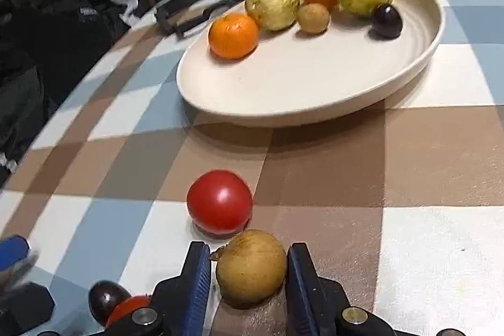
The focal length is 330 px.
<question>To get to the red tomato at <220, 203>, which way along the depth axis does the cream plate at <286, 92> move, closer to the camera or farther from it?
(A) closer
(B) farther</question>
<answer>A</answer>
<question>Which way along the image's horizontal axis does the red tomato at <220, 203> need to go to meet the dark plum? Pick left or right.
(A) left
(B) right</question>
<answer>A</answer>
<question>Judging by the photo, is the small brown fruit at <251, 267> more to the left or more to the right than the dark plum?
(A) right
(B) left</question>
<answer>A</answer>
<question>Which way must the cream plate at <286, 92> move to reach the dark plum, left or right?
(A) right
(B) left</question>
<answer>B</answer>
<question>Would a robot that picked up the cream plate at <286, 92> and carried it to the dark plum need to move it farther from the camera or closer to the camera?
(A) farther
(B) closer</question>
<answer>B</answer>
